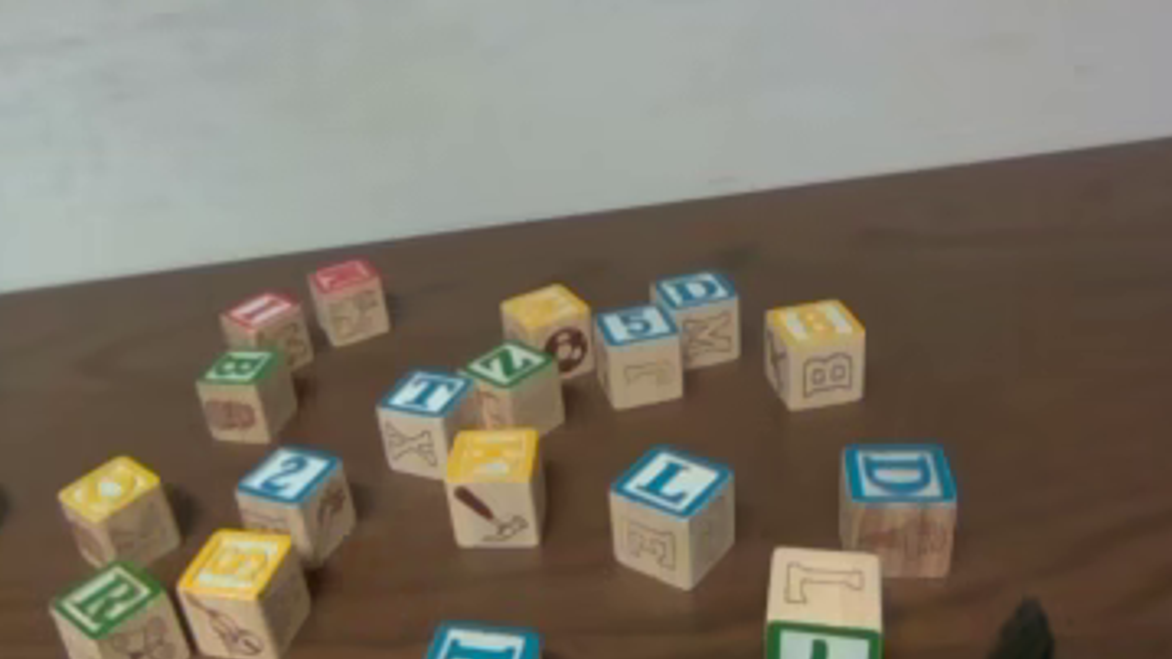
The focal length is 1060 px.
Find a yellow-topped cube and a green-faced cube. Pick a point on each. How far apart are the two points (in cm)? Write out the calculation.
Yellow-topped cube: at (239, 585), depth ≈ 33.4 cm
Green-faced cube: at (115, 618), depth ≈ 32.9 cm
Offset in the image plane ≈ 3.9 cm
Depth offset = 33.4 - 32.9 = 0.5 cm
Distance = sqrt(offset in the image plane^2 + depth offset^2) = sqrt(3.9^2 + 0.5^2) = 3.9 cm
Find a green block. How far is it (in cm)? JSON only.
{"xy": [821, 657], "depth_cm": 29.0}
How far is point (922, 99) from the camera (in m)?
0.578
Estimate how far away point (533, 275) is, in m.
0.558
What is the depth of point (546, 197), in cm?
61.3
